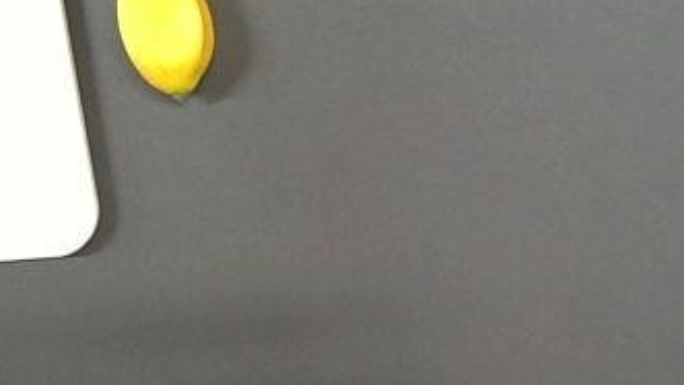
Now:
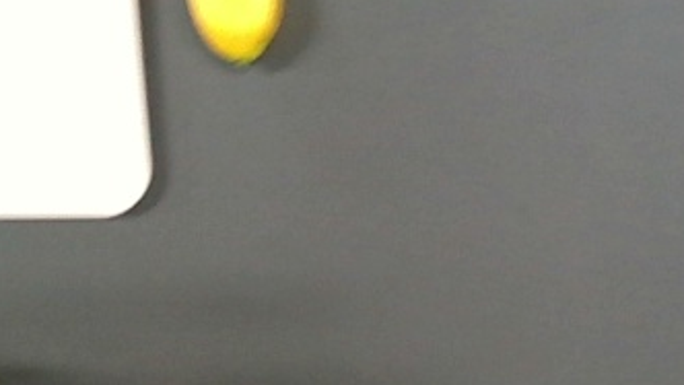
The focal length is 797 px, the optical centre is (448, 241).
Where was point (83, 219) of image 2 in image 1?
[35, 260]
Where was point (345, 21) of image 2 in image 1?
[279, 46]
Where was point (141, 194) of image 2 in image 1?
[91, 231]
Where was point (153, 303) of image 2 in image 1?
[112, 340]
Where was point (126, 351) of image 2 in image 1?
out of view
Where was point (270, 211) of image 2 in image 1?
[221, 239]
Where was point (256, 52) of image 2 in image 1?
[192, 83]
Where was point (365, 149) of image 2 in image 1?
[310, 171]
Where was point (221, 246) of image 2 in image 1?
[175, 278]
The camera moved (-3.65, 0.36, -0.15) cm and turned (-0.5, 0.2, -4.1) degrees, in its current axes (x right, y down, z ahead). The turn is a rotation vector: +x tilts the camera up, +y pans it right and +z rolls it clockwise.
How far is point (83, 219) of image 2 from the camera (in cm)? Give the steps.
Same point in image 1: (35, 260)
Lens distortion: small
With the camera's turn undone = (35, 260) rotated by (0.5, -0.2, 4.1) degrees = (31, 223)
Disparity in x = 31 - 83 = -52 px
Pixels from centre = 31 - 448 = -417 px
Depth = (focal length * move right - pixels from centre * move ahead) / disparity = (797 * (-3.65) - (-417) * (-0.15)) / (-52) = (-2909.05 - 62.55) / (-52) = -2971.6 / (-52) = 57.1 cm
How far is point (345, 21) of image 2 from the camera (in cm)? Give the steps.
Same point in image 1: (279, 46)
Lens distortion: small
With the camera's turn undone = (279, 46) rotated by (0.5, -0.2, 4.1) degrees = (290, 27)
Disparity in x = 290 - 345 = -55 px
Pixels from centre = 290 - 448 = -158 px
Depth = (focal length * move right - pixels from centre * move ahead) / disparity = (797 * (-3.65) - (-158) * (-0.15)) / (-55) = (-2909.05 - 23.7) / (-55) = -2932.75 / (-55) = 53.3 cm
